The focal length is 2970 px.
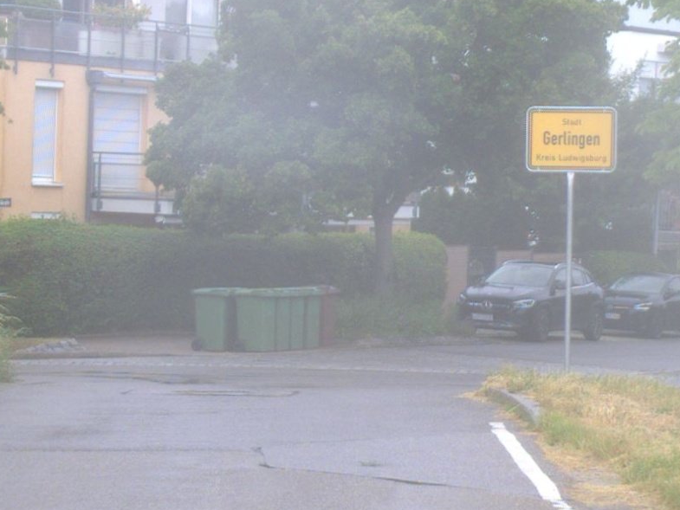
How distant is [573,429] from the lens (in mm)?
20473

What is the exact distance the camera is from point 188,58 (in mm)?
65430

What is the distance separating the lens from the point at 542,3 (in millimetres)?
55713

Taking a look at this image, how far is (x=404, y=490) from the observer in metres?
16.5

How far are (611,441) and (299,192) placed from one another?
3311cm

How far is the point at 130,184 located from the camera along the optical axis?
207ft

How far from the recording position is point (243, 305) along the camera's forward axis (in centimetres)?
5040

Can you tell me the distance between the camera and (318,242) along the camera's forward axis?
192 feet

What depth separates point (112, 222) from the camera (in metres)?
55.4

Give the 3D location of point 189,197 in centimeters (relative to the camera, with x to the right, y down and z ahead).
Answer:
(-315, -119, 6223)

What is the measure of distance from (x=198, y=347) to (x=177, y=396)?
24.6 m

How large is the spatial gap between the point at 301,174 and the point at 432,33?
337 centimetres

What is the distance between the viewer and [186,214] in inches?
2456

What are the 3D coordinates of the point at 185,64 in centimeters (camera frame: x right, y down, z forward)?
(-337, -415, 6499)

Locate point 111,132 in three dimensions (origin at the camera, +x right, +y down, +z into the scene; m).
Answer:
(-4.84, -2.58, 63.04)
